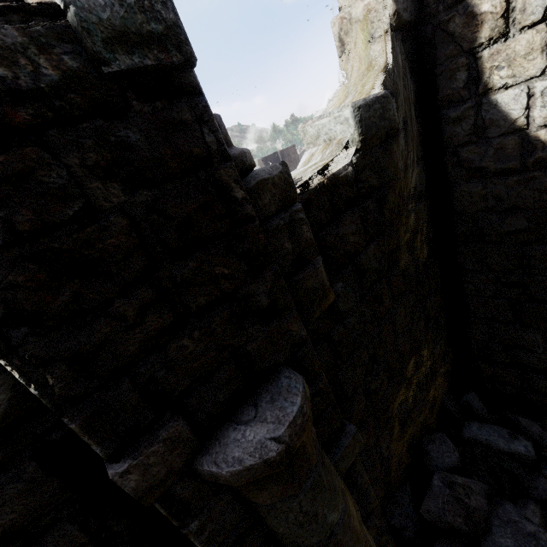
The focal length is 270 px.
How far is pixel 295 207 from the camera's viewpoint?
202 centimetres

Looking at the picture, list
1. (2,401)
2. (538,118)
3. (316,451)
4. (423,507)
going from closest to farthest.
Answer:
(2,401)
(316,451)
(538,118)
(423,507)

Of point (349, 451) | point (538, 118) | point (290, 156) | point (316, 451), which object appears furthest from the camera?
point (290, 156)

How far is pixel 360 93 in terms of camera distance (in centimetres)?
296

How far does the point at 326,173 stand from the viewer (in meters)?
2.56

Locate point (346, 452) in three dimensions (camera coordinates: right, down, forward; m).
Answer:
(0.63, 1.54, 2.35)

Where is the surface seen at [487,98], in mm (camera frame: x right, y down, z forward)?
(2426, -1981, 3100)

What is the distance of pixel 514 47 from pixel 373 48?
136 cm

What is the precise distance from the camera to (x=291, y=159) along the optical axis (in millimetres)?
54719

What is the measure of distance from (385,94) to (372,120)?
38 cm

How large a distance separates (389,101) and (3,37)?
3031mm

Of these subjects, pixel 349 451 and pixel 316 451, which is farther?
pixel 349 451

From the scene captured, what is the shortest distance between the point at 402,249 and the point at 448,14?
257 cm

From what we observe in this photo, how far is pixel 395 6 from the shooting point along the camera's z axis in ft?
9.25

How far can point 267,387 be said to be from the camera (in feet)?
5.68

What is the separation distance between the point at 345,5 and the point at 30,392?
4.58 metres

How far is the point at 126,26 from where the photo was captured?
3.64ft

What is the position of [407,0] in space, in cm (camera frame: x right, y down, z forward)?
(142, -291, 291)

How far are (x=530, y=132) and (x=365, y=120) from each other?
199 centimetres

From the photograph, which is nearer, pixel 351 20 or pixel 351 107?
pixel 351 107

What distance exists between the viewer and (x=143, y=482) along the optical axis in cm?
132

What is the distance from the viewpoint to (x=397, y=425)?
379cm

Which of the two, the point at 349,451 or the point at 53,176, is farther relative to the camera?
the point at 349,451
